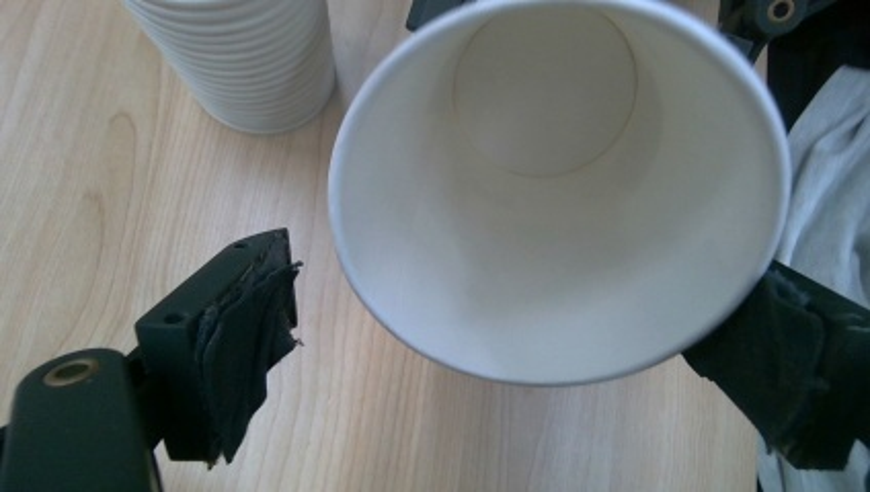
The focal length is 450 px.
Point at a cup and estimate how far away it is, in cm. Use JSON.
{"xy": [561, 169], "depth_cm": 13.8}
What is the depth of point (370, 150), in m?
0.085
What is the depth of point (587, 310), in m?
0.101
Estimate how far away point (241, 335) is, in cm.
7.6
